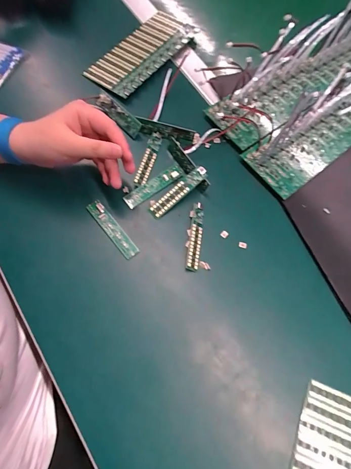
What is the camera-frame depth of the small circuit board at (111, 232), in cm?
36.7
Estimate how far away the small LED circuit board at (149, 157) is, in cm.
41.5
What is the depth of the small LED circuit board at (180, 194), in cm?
38.3
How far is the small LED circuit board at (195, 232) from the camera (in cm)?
37.2
